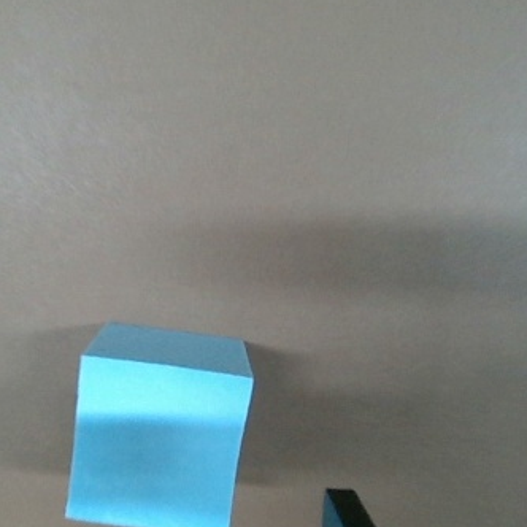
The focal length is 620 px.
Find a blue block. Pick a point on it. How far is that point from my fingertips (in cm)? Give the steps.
Where the fingertips would meet: at (142, 525), depth ≈ 16.4 cm
Blue block: at (157, 437), depth ≈ 20.0 cm
Ahead = object depth - fingertip depth = 20.0 - 16.4 = 3.6 cm
Right of the fingertips ≈ 0.3 cm
Down from the fingertips ≈ -1.5 cm
Straight-line distance = √(ahead² + right² + down²) = √(3.6² + 0.3² + (-1.5)²) = 3.9 cm
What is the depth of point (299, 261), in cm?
25.9
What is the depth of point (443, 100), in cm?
24.9
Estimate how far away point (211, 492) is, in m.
0.20
